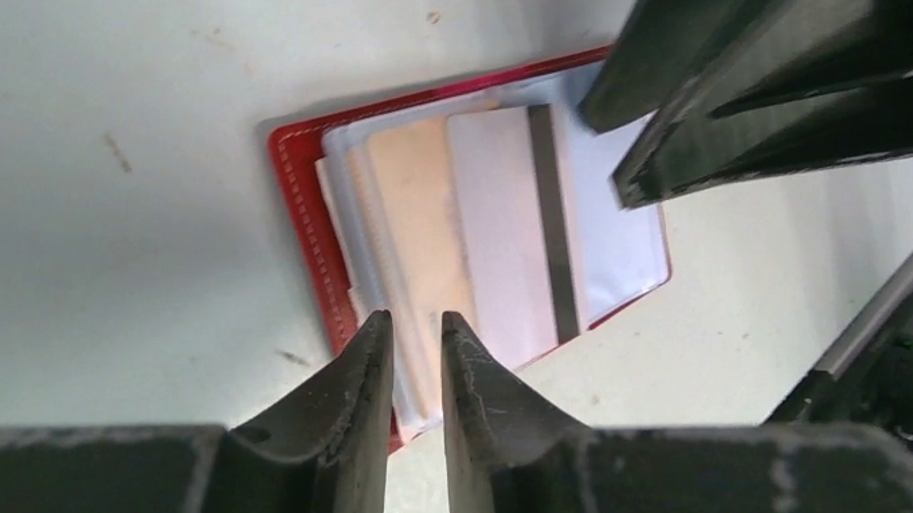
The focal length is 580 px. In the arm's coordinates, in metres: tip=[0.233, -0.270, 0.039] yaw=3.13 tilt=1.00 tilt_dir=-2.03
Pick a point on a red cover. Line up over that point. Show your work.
Red cover: at (294, 140)
Going straight down, the gripper lands at: (356, 312)
Offset right in the image ≈ -0.021 m
Offset up in the image ≈ 0.050 m
Image right, in the arm's axes = (cos(yaw), sin(yaw)) = (cos(3.13), sin(3.13)) = (-1.000, 0.012)
Image up, in the arm's axes = (-sin(yaw), cos(yaw)) = (-0.012, -1.000)
Move = offset right × image right + offset up × image up = -0.021 × (-1.000, 0.012) + 0.050 × (-0.012, -1.000) = (0.020, -0.050) m
Target = tip + move = (0.233, -0.270) + (0.020, -0.050) = (0.253, -0.320) m
Distance to move = √(0.020² + (-0.050)²) = 0.054 m
Lined up to begin with (within 0.02 m)? 0.054 ≥ 0.02, so no
